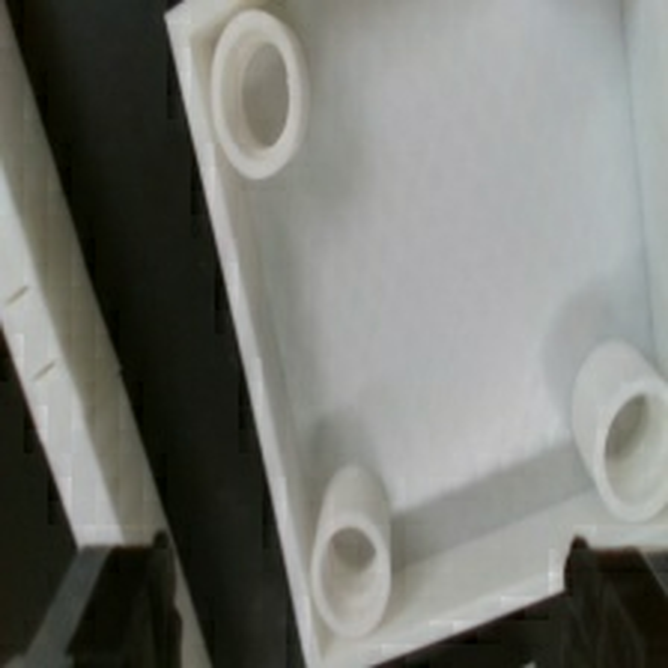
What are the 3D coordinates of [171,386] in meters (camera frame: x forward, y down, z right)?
(0.218, 0.015, -0.077)

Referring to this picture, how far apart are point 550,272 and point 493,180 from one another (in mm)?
33

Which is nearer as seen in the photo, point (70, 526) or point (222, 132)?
point (222, 132)

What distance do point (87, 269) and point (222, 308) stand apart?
2.39 inches

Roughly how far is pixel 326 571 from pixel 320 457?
0.029 metres

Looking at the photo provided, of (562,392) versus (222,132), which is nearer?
(222,132)

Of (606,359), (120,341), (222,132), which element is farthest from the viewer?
(120,341)

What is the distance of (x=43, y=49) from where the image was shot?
19.7cm

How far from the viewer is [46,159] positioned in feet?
0.657

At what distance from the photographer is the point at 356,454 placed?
0.216 meters

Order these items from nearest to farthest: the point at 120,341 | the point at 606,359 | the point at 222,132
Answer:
the point at 222,132 → the point at 606,359 → the point at 120,341

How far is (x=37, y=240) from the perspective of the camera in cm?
18.8

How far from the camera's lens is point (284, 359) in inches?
8.31

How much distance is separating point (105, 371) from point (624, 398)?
0.214 meters

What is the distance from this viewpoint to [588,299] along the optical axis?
197 millimetres

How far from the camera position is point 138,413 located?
22.1 cm

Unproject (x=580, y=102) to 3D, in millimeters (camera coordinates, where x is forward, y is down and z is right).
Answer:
(185, -50, 95)

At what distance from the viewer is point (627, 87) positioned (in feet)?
0.601

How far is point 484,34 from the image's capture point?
0.605ft

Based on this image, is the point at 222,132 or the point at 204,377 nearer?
the point at 222,132

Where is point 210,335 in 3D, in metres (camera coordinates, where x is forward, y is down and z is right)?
(0.213, 0.002, -0.058)

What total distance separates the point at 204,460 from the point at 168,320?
41 mm

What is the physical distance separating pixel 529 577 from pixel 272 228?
0.135m
